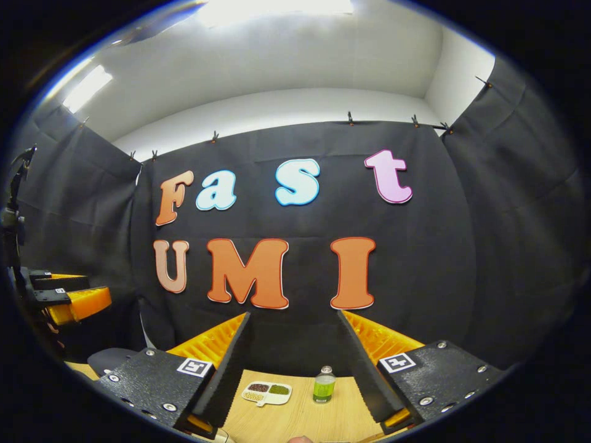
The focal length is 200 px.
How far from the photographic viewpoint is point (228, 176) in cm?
85.6

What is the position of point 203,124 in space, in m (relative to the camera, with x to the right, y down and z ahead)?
(-0.815, -0.994, 1.429)

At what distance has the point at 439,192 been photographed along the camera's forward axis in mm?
663

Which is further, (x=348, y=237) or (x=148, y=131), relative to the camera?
(x=148, y=131)

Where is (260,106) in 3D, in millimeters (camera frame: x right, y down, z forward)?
(-285, -1105, 1388)

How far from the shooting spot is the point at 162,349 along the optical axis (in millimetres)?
706

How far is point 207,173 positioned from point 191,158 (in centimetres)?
21.5

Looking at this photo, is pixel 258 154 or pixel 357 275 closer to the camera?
pixel 357 275

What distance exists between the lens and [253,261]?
0.719m

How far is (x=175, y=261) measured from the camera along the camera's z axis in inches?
31.39

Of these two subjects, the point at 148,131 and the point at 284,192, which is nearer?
the point at 284,192

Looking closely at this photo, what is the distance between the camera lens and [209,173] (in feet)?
2.926

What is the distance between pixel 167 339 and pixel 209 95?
2.388m

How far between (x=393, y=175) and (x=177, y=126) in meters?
1.969

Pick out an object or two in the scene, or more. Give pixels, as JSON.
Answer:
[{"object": "rice cooker", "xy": [110, 359]}]

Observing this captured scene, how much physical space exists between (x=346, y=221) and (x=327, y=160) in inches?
12.11

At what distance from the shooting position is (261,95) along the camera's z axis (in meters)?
1.466

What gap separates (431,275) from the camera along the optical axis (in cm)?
57.8
